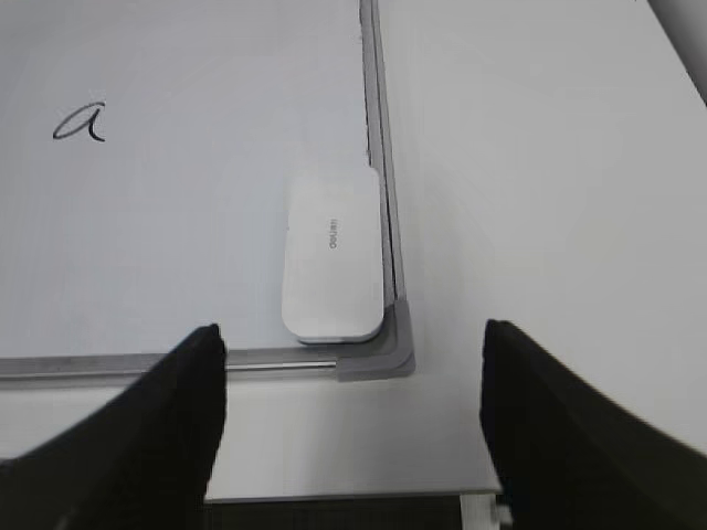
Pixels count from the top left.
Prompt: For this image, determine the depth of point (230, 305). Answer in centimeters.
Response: Roughly 36cm

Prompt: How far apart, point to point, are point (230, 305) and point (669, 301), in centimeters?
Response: Roughly 29cm

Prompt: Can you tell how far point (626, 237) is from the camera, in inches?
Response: Roughly 15in

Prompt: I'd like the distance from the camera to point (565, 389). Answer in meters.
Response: Roughly 0.09m

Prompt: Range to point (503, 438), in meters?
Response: Roughly 0.10m

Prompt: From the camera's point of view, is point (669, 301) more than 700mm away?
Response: No

